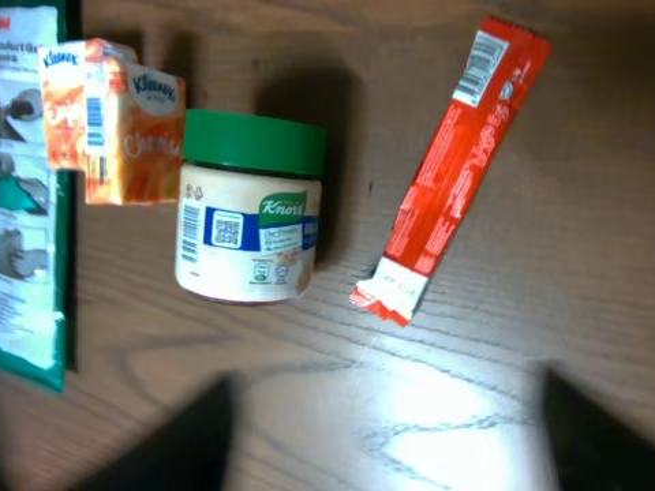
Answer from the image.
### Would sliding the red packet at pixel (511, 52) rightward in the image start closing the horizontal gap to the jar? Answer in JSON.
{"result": "no"}

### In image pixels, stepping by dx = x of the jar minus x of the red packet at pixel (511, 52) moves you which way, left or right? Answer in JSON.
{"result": "left"}

